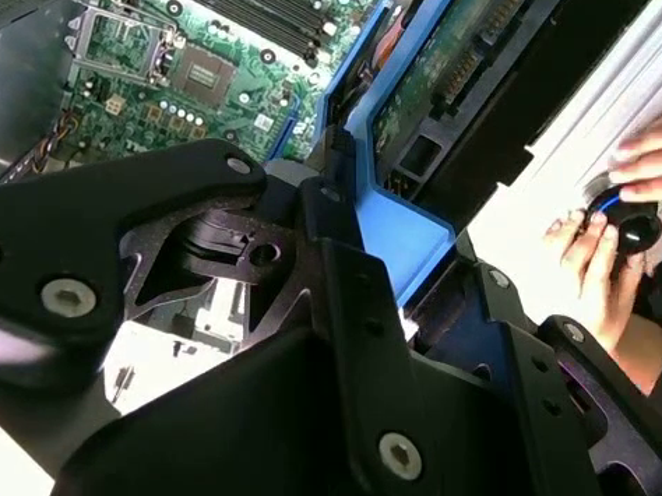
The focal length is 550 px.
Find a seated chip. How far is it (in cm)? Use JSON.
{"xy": [203, 77], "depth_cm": 42.7}
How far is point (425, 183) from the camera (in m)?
0.13
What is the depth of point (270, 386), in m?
0.07
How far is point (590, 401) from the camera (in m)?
0.11
